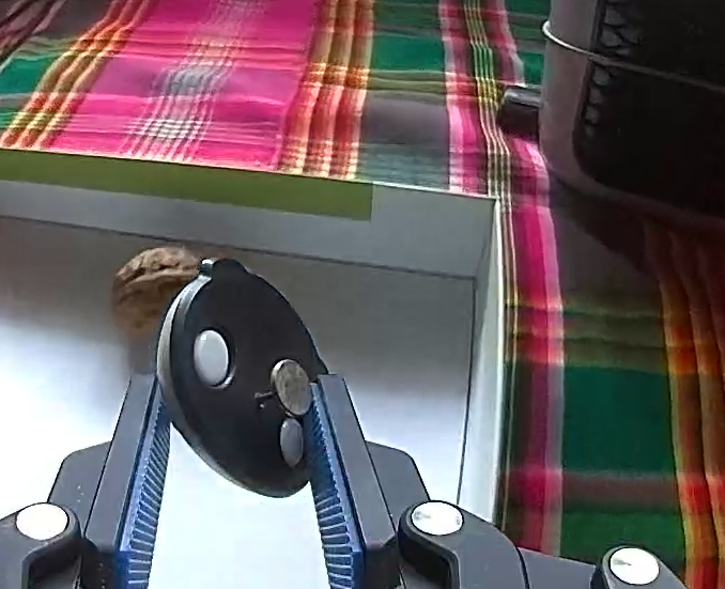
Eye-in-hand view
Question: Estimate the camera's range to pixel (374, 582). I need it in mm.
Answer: 77 mm

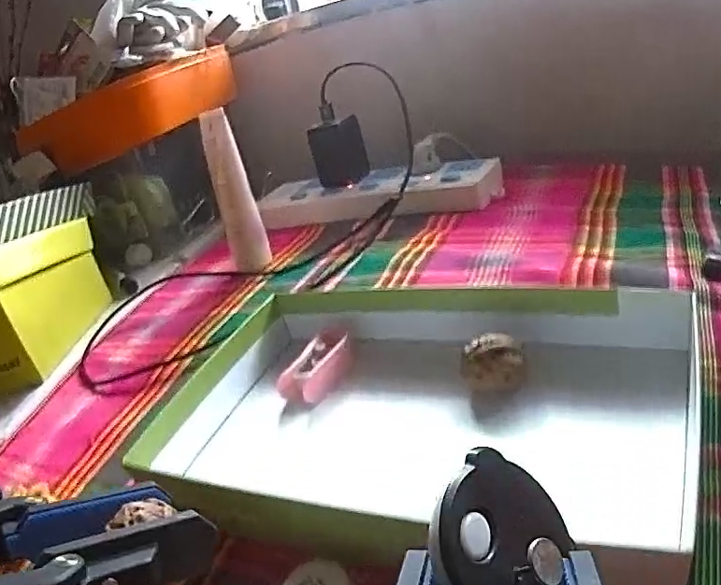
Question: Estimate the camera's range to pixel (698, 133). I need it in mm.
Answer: 514 mm

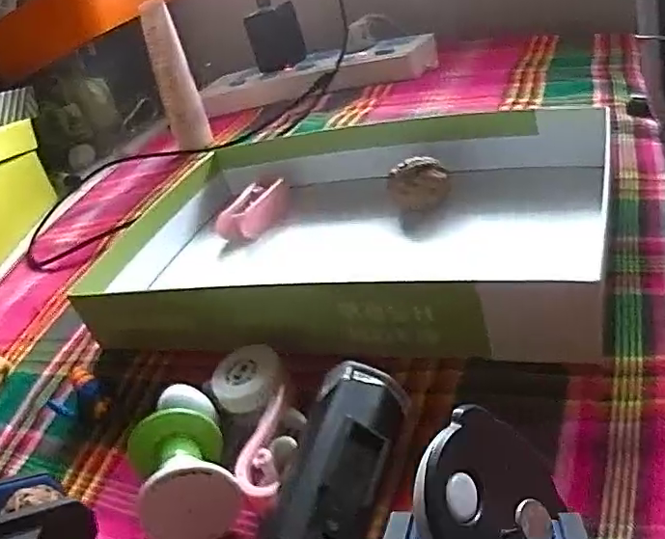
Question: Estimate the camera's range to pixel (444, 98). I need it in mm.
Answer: 443 mm

